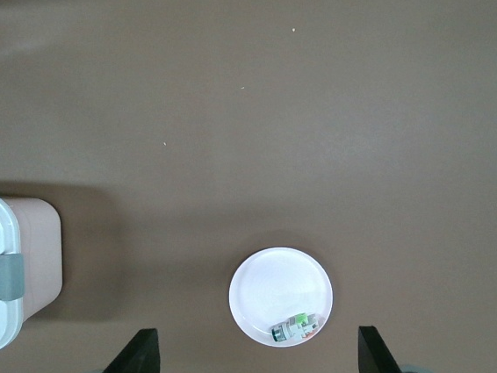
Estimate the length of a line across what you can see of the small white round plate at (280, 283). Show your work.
Actual size ≈ 18.3 cm
Opposite edges: (229, 297), (332, 297)
Size in the image = 332 - 229 = 103 px
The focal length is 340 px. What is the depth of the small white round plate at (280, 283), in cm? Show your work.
Depth = focal length · actual size / size in the image = 340 · 18.3 / 103 = 60.4 cm
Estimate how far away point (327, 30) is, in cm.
56.8
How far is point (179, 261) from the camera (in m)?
0.615
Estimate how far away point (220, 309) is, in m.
0.623
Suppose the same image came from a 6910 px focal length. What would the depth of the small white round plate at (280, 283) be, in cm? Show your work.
Depth = focal length · actual size / size in the image = 6910 · 18.3 / 103 = 1227.7 cm
